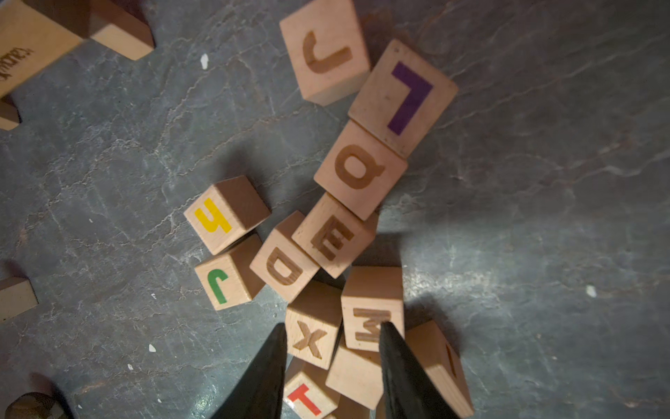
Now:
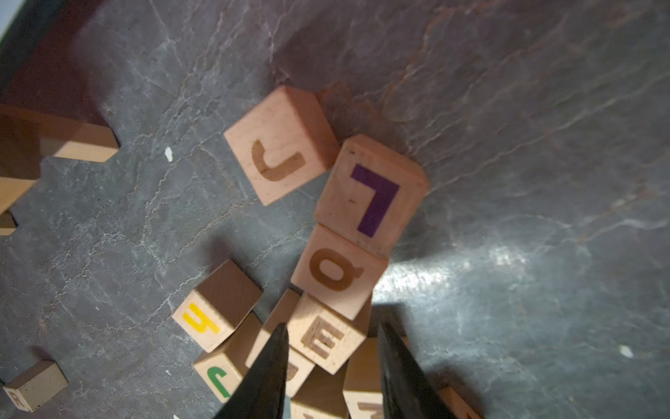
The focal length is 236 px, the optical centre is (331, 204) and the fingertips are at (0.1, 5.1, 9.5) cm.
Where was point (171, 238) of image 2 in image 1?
[187, 150]
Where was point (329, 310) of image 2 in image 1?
[345, 209]
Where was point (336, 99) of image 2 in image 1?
[379, 26]
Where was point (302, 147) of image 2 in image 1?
[352, 42]
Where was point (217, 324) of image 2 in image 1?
[229, 222]
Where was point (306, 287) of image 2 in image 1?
[327, 185]
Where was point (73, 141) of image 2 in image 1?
[115, 25]
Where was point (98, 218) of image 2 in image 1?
[114, 122]
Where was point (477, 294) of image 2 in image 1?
[472, 228]
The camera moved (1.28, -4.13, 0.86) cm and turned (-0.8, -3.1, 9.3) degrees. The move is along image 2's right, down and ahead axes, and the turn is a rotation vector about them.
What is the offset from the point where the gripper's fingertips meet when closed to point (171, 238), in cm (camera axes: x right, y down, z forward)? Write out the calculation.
In image 1: (187, 150)
Lens distortion: small, but non-square pixels can throw off triangulation
Depth ≈ 15.2 cm
Right of the camera ≈ -10.3 cm
Down from the camera ≈ 2.0 cm
Offset = (right, down, depth) − fingertips = (-10.3, 2.0, 15.2) − (0.1, 5.1, 9.5) = (-10.4, -3.1, 5.7) cm
Between the fingers? no
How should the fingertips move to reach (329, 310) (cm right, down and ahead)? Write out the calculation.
In image 1: (345, 209)
Lens distortion: small
Corrected for the turn = (345, 209) rotated by (0.8, 3.1, -9.3) degrees = (358, 202)
Shift in y = 202 − 310 = -108 px
Pixels from centre = 202 − 204 = -2 px
Depth = (focal length × move down − pixels from centre × move ahead) / shift = (236 × (-4.13) − (-2) × 0.86) / (-108) = (-974.68 − (-1.72)) / (-108) = -972.96 / (-108) = 9.0 cm
Right of the camera ≈ -0.1 cm
Down from the camera ≈ 3.8 cm
Offset = (right, down, depth) − fingertips = (-0.1, 3.8, 9.0) − (0.1, 5.1, 9.5) = (-0.2, -1.3, -0.5) cm
Between the fingers? maybe
